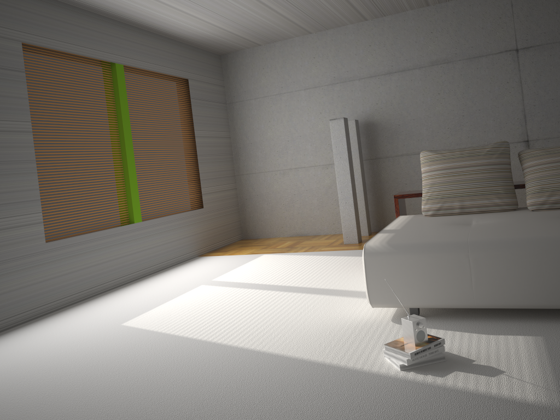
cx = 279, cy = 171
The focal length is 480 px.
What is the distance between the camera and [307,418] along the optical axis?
2121mm

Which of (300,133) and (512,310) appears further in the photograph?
(300,133)

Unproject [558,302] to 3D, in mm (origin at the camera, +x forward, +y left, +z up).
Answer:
(2836, -1635, -771)

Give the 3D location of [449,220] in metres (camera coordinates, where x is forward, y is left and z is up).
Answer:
(4.00, -1.40, -0.40)

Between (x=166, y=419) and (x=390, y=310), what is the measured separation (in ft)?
5.92

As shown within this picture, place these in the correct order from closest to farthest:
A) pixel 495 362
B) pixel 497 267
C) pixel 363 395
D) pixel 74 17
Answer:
1. pixel 363 395
2. pixel 495 362
3. pixel 497 267
4. pixel 74 17

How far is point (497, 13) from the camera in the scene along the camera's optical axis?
6478 millimetres

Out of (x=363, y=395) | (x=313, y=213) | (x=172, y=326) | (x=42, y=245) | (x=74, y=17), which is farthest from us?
(x=313, y=213)

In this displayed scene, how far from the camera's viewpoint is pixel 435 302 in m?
3.11

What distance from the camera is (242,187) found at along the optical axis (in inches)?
320

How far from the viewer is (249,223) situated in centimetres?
812

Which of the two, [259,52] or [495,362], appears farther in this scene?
[259,52]

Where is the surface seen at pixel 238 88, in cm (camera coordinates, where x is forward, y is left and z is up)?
(808, 70, 138)

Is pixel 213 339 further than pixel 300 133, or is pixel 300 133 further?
pixel 300 133

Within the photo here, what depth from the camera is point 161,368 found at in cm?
289

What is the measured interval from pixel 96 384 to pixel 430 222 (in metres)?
2.70

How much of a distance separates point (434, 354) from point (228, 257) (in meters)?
4.31

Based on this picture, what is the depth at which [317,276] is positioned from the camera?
4.81 meters

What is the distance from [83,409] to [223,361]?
793 mm

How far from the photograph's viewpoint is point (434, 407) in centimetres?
209

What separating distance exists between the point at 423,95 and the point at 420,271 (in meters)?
4.30

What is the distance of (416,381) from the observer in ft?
7.68

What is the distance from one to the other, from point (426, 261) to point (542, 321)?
2.46 feet
